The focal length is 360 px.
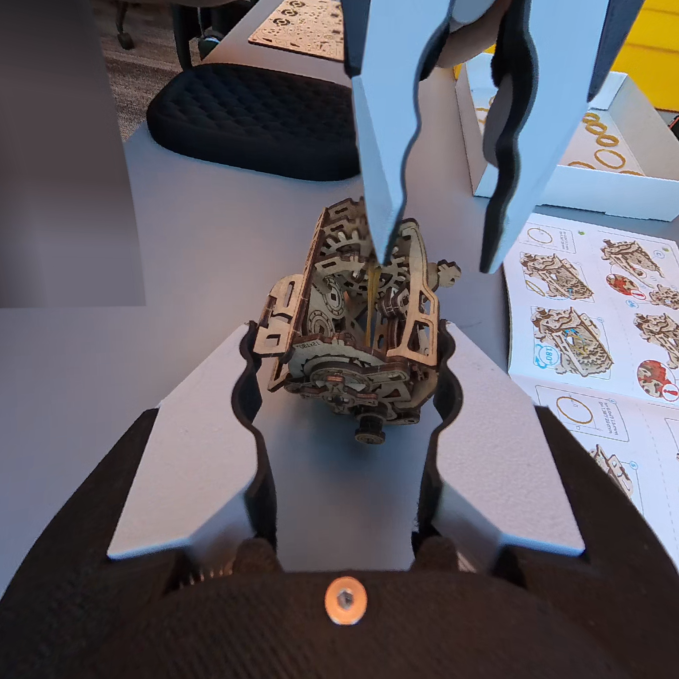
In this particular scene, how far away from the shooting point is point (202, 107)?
29.7 centimetres

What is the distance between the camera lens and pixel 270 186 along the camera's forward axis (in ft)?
0.917

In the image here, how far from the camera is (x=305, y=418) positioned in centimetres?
18.0

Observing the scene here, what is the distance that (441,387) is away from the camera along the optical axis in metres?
0.106

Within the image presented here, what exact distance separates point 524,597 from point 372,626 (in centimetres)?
2.2

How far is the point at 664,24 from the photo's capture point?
337 mm

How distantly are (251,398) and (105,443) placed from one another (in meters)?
0.110

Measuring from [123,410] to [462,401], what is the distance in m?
0.164

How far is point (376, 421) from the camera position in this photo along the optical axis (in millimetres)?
151

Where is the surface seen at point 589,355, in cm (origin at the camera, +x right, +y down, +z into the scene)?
(14.7, 1.0, 20.4)

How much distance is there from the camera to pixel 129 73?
72.65 inches

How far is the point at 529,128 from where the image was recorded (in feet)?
0.410

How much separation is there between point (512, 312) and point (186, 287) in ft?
0.654

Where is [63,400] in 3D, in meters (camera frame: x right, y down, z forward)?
(-0.134, 0.031, 0.179)

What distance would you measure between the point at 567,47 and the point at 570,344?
0.147 m

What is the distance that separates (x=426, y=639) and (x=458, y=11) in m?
0.202

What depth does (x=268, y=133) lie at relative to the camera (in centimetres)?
28.3

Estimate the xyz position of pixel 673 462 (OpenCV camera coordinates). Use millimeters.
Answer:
(169, 63, 171)
